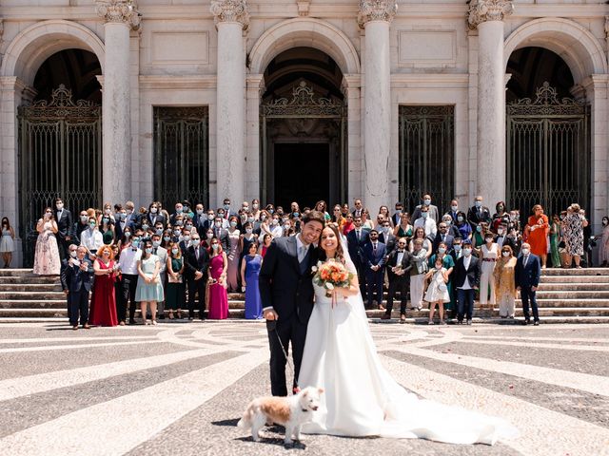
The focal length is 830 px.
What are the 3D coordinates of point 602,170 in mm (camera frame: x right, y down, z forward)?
(8794, -1697, 24453)

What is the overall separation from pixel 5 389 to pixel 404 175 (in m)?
17.1

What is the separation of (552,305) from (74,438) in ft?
46.6

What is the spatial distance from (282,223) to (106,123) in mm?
6782

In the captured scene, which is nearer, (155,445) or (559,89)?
(155,445)

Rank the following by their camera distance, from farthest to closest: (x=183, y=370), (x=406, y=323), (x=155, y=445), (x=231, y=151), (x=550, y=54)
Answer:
(x=550, y=54)
(x=231, y=151)
(x=406, y=323)
(x=183, y=370)
(x=155, y=445)

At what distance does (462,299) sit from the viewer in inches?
672

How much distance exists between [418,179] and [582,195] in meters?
5.06

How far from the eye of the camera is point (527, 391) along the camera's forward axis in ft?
28.5

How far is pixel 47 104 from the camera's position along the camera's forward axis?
25062 mm

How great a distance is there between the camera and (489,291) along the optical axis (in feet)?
59.6

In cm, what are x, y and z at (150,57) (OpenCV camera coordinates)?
(-449, -499, 2422)

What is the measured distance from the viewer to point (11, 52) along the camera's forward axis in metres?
24.3

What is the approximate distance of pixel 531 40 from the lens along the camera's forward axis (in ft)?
82.3

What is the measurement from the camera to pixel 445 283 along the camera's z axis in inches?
672

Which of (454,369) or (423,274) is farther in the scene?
(423,274)

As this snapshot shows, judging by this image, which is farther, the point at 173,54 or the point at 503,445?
the point at 173,54

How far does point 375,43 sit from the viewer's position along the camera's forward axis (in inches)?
910

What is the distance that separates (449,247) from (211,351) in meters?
7.65

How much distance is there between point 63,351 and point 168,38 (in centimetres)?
1428

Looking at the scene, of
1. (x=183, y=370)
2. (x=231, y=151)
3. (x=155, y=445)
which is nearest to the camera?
(x=155, y=445)

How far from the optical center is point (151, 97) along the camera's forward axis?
24281 millimetres

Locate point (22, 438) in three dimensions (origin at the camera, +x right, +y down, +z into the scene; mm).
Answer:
(-2233, 1668, 6566)
